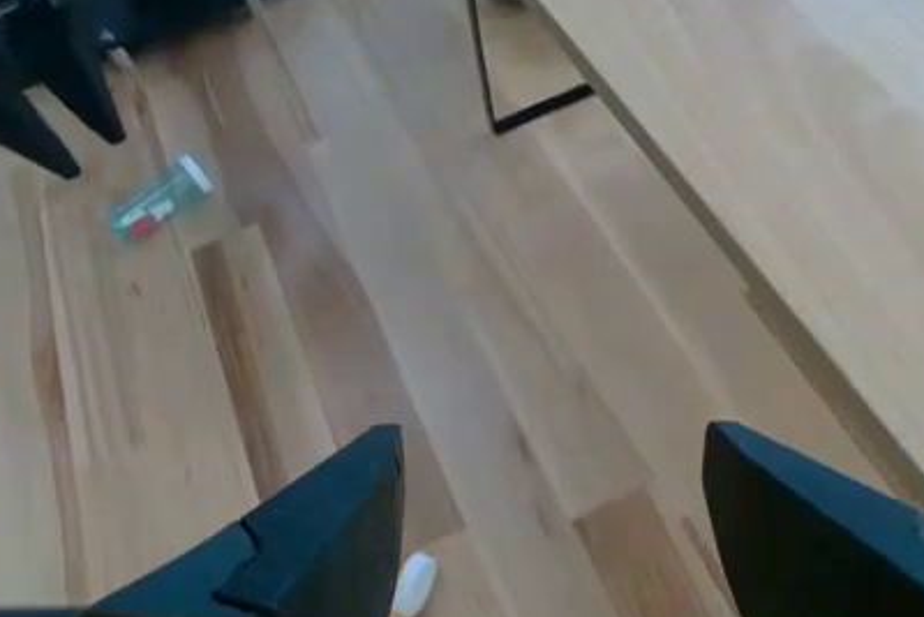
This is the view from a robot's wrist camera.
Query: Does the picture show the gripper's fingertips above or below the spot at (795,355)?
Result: below
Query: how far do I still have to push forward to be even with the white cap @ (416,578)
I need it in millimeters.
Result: 170
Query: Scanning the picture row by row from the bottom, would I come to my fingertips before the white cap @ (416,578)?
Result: no
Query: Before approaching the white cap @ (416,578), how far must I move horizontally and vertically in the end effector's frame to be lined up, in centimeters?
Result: 4.5 to the left, then 16.3 down
